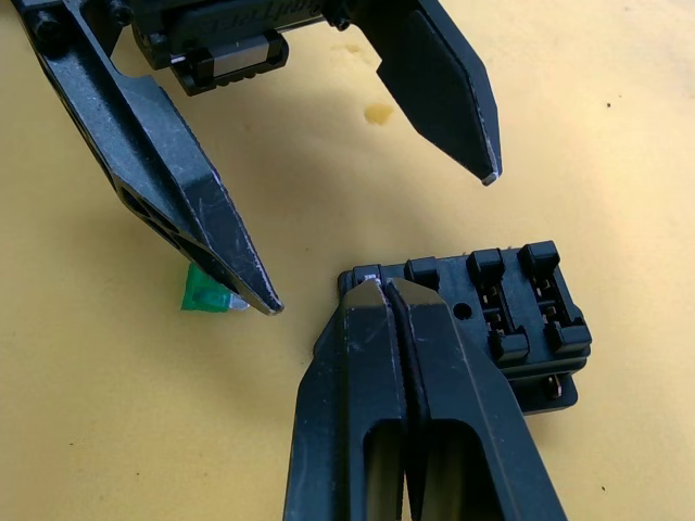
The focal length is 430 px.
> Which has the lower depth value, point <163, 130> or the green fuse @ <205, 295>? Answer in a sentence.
When point <163, 130> and the green fuse @ <205, 295> are compared by distance to the camera, the closer is point <163, 130>.
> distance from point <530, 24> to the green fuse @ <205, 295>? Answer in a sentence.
Taking depth into account, point <530, 24> and the green fuse @ <205, 295> are 23.1 cm apart.
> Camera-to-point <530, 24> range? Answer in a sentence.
From the viewpoint of this photo, point <530, 24> is 23.6 cm away.
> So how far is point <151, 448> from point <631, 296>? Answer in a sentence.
The real-world distance between point <151, 448> and point <631, 296> is approximately 17.9 cm.
